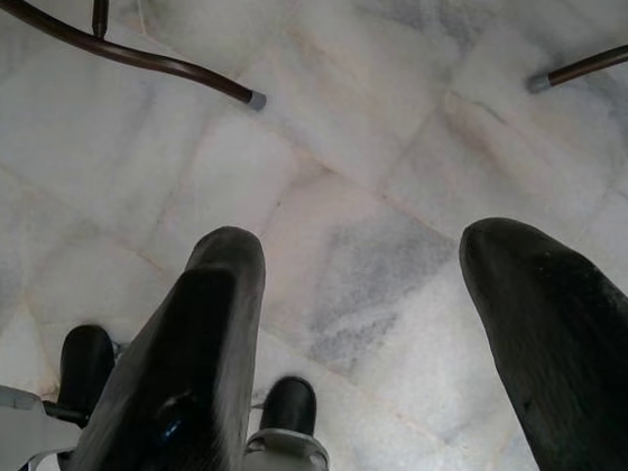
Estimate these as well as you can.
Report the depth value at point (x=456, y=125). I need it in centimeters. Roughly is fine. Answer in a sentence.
The range from the camera to point (x=456, y=125) is 70cm.

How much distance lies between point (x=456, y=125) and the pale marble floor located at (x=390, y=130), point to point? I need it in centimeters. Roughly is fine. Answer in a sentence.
The actual distance between point (x=456, y=125) and the pale marble floor located at (x=390, y=130) is close to 10cm.

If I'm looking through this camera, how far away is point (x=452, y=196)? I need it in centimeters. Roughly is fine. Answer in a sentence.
The distance between the lens and point (x=452, y=196) is 68cm.

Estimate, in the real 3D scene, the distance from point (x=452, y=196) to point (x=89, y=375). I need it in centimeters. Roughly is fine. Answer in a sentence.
Point (x=452, y=196) and point (x=89, y=375) are 56cm apart.

